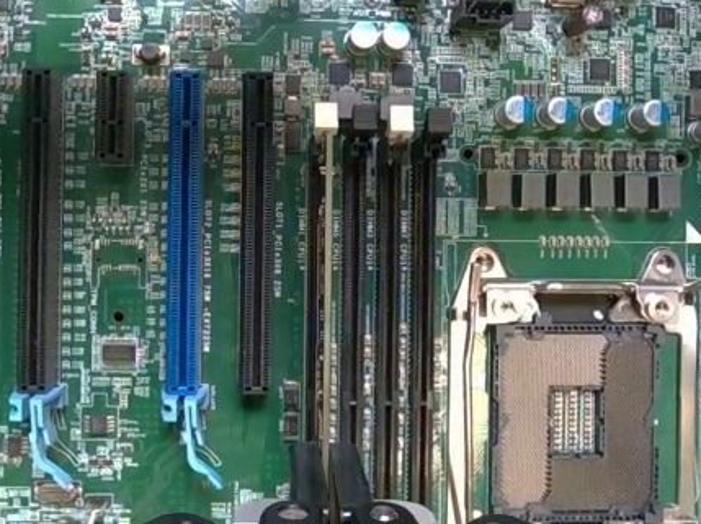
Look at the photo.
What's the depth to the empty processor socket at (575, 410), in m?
0.192 m

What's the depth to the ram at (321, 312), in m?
0.189 m

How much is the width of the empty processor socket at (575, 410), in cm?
4.8 cm

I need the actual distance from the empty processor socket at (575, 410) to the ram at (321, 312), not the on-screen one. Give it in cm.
8.3 cm

